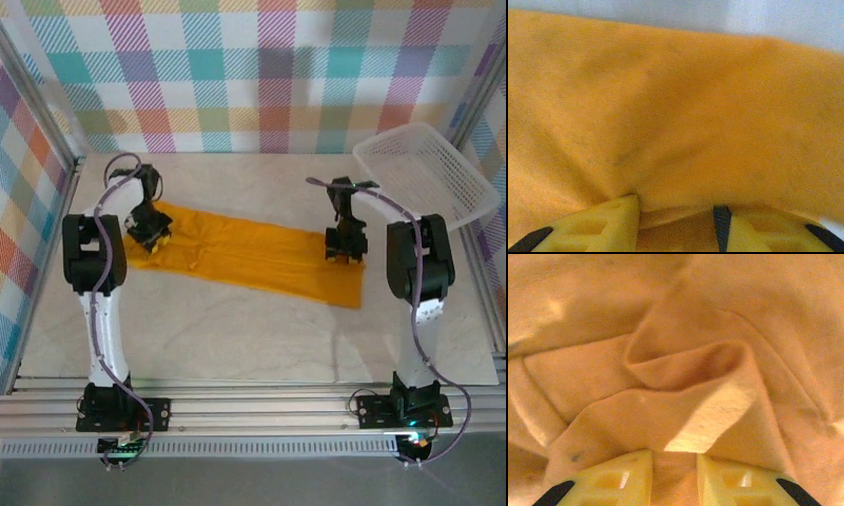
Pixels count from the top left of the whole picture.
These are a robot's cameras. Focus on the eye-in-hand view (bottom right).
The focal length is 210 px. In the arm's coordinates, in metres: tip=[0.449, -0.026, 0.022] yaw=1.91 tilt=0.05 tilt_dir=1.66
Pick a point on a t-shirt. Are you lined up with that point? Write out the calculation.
T-shirt: at (692, 369)
Spot straight below the gripper: (674, 458)
Offset right in the image ≈ 0.006 m
Offset up in the image ≈ 0.044 m
Image right, in the arm's axes = (cos(yaw), sin(yaw)) = (cos(1.91), sin(1.91)) = (-0.333, 0.943)
Image up, in the arm's axes = (-sin(yaw), cos(yaw)) = (-0.943, -0.333)
Move = offset right × image right + offset up × image up = 0.006 × (-0.333, 0.943) + 0.044 × (-0.943, -0.333) = (-0.043, -0.009) m
Goal = tip + move = (0.449, -0.026) + (-0.043, -0.009) = (0.406, -0.035) m
Length of the move = √((-0.043)² + (-0.009)²) = 0.044 m
Lined up (within 0.02 m)? 0.044 ≥ 0.02, so no
